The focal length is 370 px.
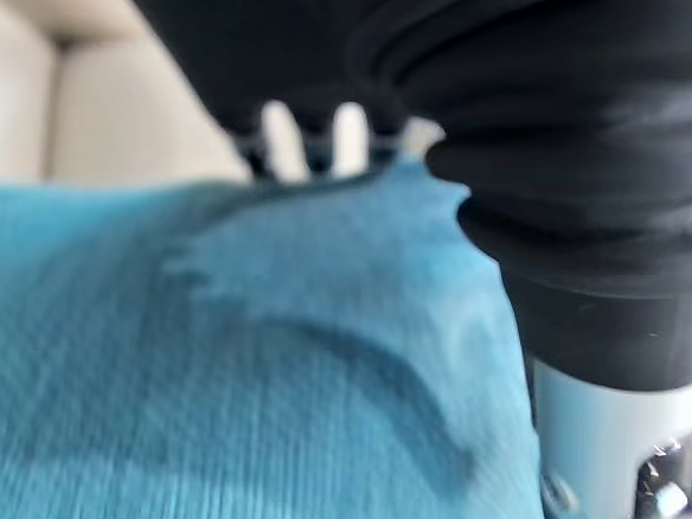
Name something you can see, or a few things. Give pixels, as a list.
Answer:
- blue cloth [218, 376]

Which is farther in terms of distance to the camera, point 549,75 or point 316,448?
point 316,448

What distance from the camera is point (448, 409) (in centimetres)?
11.3

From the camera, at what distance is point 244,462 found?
8.4 centimetres

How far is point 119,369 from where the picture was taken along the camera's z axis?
0.10 meters

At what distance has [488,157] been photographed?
6.5 centimetres

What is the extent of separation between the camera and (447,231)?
0.480 ft

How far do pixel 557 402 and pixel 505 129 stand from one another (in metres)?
0.06

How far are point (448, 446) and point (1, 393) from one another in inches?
4.43

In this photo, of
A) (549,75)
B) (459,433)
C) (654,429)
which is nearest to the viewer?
(549,75)

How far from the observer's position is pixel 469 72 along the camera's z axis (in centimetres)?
6.2

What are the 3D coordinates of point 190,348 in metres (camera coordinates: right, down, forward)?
(-0.040, 0.023, 0.098)

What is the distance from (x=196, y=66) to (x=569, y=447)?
0.15 meters

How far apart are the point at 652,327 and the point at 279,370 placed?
0.269ft

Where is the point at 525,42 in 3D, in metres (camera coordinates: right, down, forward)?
(0.026, -0.032, 0.055)

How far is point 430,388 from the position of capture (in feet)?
0.37

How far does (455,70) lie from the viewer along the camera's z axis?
0.210 ft

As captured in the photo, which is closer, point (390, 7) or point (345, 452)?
point (390, 7)
